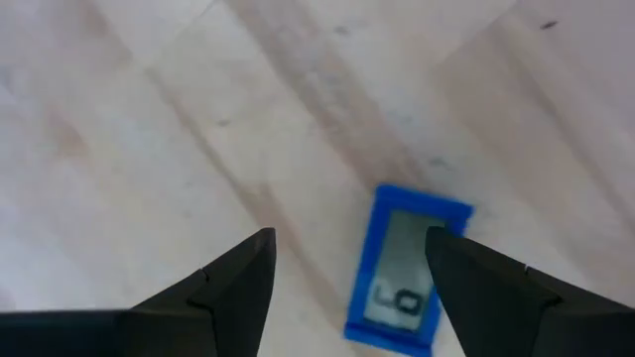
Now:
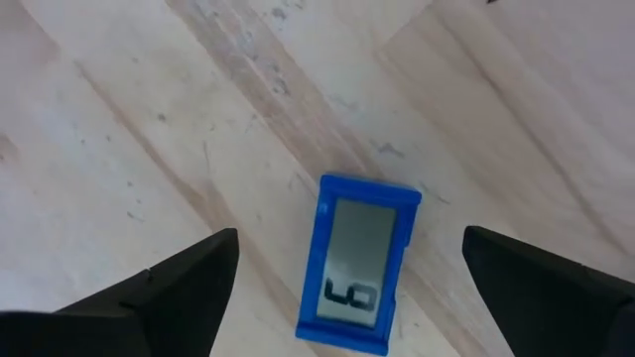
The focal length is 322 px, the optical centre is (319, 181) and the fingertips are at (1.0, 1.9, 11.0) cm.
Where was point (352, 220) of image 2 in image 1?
[404, 230]
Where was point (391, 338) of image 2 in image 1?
[434, 342]
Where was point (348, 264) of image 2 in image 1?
[398, 271]
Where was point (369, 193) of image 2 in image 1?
[422, 204]
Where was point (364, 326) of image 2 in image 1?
[408, 330]
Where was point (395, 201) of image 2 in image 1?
[446, 214]
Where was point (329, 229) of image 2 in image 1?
[383, 237]
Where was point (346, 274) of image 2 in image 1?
[395, 280]
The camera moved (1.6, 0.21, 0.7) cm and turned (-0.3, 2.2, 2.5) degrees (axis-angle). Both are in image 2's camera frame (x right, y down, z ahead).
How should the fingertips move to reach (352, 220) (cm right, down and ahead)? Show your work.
In image 1: (404, 230)
Lens distortion: small
Corrected for the turn = (404, 230) rotated by (0.3, -2.2, -2.5) degrees = (393, 224)
Shift in x = 393 - 352 = 41 px
Pixels from centre = 393 - 319 = 74 px
Depth = (focal length · move right - pixels from centre · move ahead) / shift = (322 · 1.6 - 74 · 0.7) / 41 = (515.2 - 51.8) / 41 = 463.4 / 41 = 11.3 cm
Right of the camera = (x - centre x) · depth / focal length = (352 - 319) · 11.3 / 322 = 1.2 cm
Down from the camera = (y - centre y) · depth / focal length = (220 - 181) · 11.3 / 322 = 1.4 cm
From the fingertips = (right, down, depth) - fingertips = (1.2, 1.4, 11.3) - (1.0, 1.9, 11.0) = (0.2, -0.5, 0.3) cm
Would the fingertips close on that exact spot? maybe
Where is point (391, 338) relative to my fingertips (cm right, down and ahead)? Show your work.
In image 1: (434, 342)
Lens distortion: small
Corrected for the turn = (434, 342) rotated by (0.3, -2.2, -2.5) degrees = (427, 333)
Shift in x = 427 - 391 = 36 px
Pixels from centre = 427 - 319 = 108 px
Depth = (focal length · move right - pixels from centre · move ahead) / shift = (322 · 1.6 - 108 · 0.7) / 36 = (515.2 - 75.6) / 36 = 439.6 / 36 = 12.2 cm
Right of the camera = (x - centre x) · depth / focal length = (391 - 319) · 12.2 / 322 = 2.7 cm
Down from the camera = (y - centre y) · depth / focal length = (338 - 181) · 12.2 / 322 = 5.9 cm
From the fingertips = (right, down, depth) - fingertips = (2.7, 5.9, 12.2) - (1.0, 1.9, 11.0) = (1.7, 4.0, 1.2) cm
Would the fingertips close on that exact spot? no
